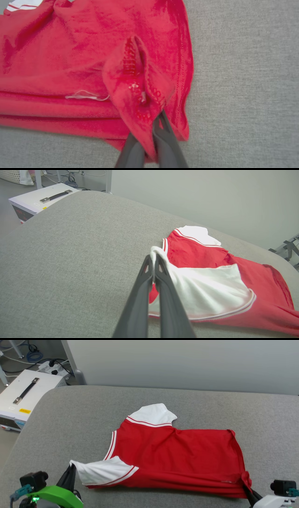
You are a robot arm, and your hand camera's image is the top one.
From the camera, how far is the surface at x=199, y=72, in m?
I'd estimate 0.162 metres.
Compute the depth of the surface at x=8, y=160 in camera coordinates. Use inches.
7.2 inches or so.
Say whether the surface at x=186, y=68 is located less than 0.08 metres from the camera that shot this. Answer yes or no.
No.
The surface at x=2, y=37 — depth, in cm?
Depth: 24.4 centimetres.
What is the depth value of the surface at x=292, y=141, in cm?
That's 12.1 centimetres.
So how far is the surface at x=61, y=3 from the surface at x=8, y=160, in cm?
It's about 23.4 centimetres.
